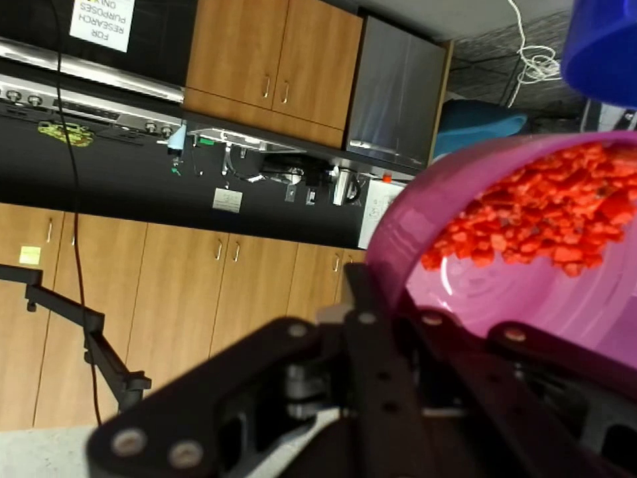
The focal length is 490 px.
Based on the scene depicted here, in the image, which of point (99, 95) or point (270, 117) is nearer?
point (99, 95)

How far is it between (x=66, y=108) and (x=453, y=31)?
177.5 centimetres

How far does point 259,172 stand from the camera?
2.617 m

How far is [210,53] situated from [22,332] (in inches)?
52.74

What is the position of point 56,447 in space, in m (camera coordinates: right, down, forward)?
(-1.240, 0.988, 2.222)

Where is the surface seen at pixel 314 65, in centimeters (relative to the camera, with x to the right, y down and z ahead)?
(-2.1, -77.2, 217.0)

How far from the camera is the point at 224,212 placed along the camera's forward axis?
8.334ft

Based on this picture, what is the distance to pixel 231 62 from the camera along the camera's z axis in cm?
196.1

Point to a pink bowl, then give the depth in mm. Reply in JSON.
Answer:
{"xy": [608, 318], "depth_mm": 217}

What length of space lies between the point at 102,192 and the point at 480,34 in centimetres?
192.6

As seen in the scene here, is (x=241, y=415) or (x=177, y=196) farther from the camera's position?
(x=177, y=196)

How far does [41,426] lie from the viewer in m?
1.950

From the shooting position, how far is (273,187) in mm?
2688

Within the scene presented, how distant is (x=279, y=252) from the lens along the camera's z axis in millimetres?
2552

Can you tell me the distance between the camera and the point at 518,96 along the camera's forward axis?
3.100 meters

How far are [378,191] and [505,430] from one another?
3.057 m

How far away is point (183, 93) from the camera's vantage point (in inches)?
73.64

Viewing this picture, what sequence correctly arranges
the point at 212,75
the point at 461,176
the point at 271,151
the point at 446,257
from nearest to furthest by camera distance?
the point at 461,176 → the point at 446,257 → the point at 212,75 → the point at 271,151
